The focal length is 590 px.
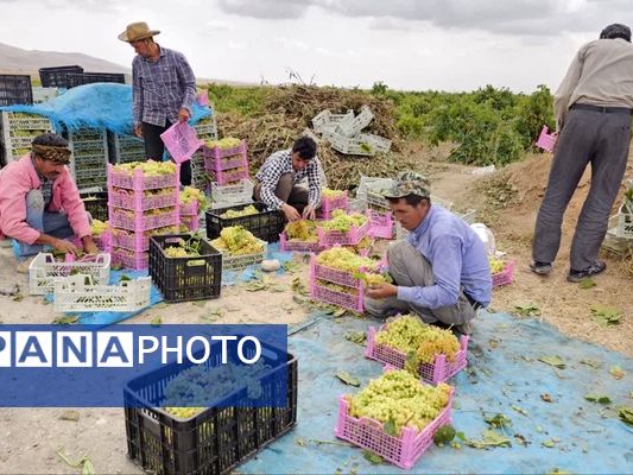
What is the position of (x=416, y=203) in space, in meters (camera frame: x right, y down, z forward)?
(0.77, -0.26, 4.57)

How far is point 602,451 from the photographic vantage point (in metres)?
3.89

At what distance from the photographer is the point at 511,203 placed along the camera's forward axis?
10.1 metres

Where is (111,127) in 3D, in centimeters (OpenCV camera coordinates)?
(-319, -171, 910)

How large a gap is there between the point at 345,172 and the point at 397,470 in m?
8.53

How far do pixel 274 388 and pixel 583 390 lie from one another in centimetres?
257

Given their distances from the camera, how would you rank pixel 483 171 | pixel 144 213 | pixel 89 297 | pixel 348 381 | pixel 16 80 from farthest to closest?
pixel 483 171 > pixel 16 80 > pixel 144 213 > pixel 89 297 > pixel 348 381

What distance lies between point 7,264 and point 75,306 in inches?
76.2

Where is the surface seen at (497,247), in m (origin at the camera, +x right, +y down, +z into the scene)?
(2.62, 0.15, 8.60)

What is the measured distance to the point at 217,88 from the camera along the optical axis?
133 ft

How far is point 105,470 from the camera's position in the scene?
11.6 ft

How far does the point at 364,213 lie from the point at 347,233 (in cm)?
193

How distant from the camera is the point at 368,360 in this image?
16.2 feet

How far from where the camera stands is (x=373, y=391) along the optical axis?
3.90 m

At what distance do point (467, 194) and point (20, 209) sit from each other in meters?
7.79

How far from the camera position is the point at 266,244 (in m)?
7.45

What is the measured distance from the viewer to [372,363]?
4890mm

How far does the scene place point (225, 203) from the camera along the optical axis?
963 cm

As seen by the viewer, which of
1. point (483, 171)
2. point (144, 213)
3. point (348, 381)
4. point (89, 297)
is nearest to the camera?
point (348, 381)

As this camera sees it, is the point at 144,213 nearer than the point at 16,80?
Yes

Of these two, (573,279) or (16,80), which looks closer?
(573,279)

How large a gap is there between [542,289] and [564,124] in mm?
1944

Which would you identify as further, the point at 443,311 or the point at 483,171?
the point at 483,171
